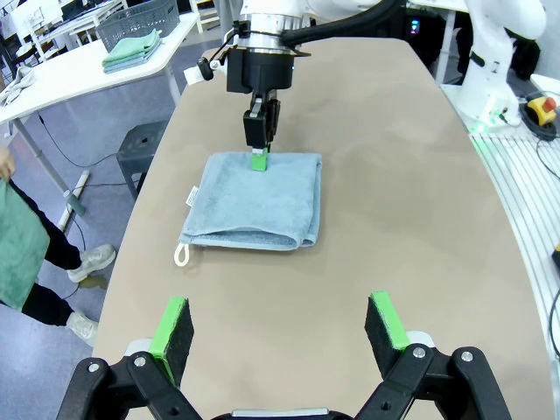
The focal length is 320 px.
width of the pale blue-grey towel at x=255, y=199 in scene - 18.7 centimeters
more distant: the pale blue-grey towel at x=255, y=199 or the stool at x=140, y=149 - the stool
